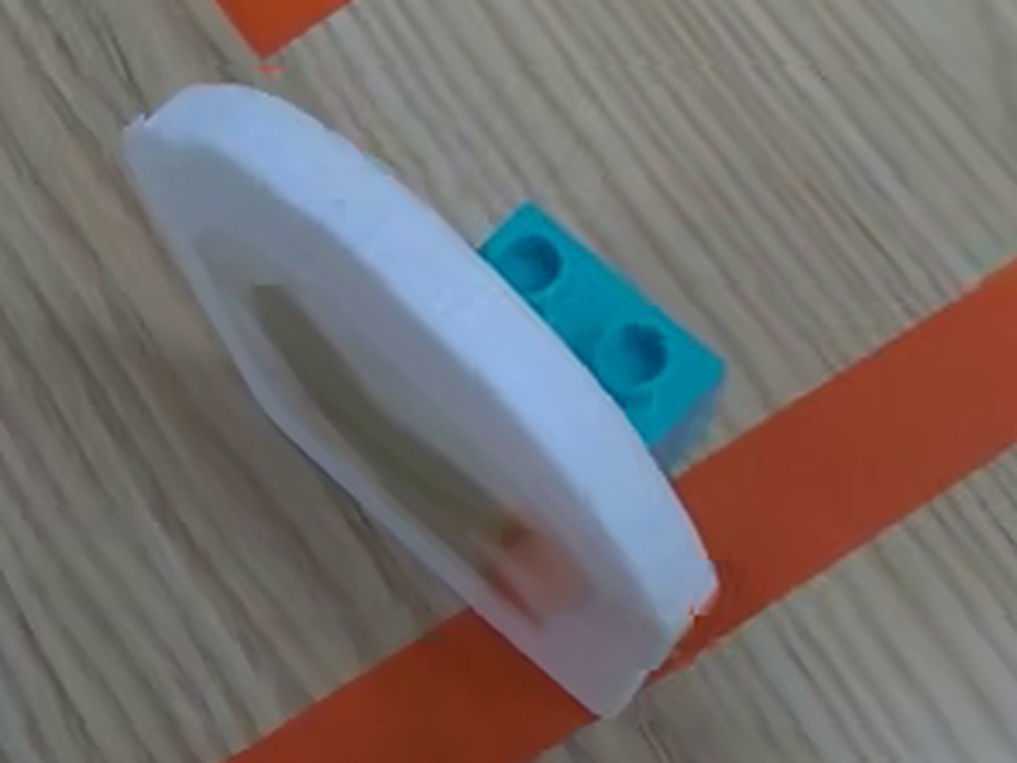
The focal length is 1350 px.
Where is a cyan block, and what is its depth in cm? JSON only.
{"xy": [647, 362], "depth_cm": 14.9}
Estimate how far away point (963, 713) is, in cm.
15.9
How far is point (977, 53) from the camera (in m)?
0.184
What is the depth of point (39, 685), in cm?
16.1
